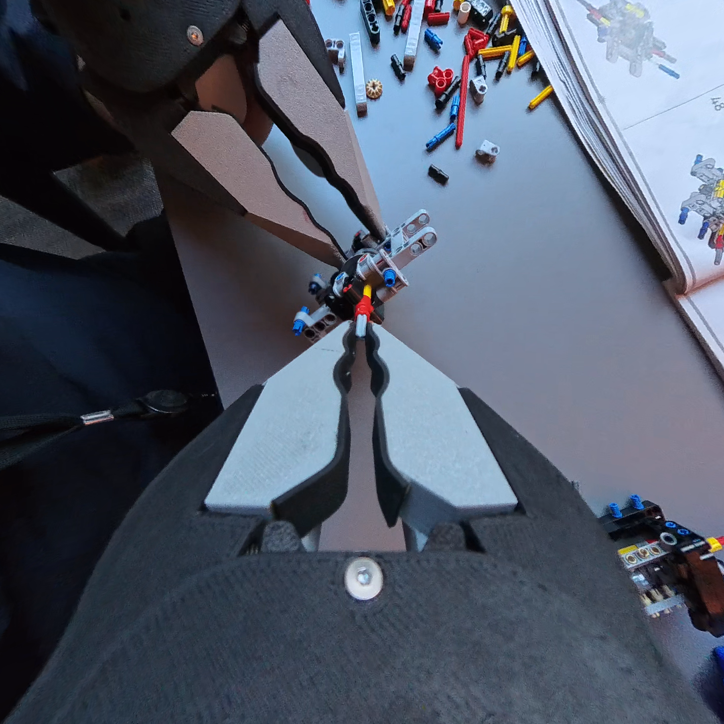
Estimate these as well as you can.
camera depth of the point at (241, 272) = 9.7 inches.
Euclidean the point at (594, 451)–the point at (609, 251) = 5.7 inches.
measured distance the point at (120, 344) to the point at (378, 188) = 9.7 inches.
